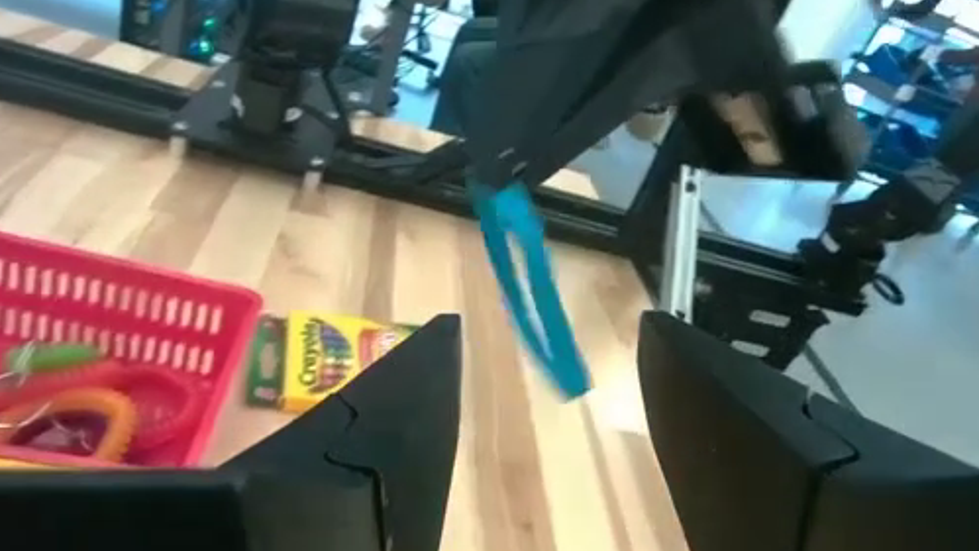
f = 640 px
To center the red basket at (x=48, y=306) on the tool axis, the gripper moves 23 centimetres to the left and 8 centimetres down.
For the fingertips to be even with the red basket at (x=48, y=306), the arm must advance 17 centimetres.
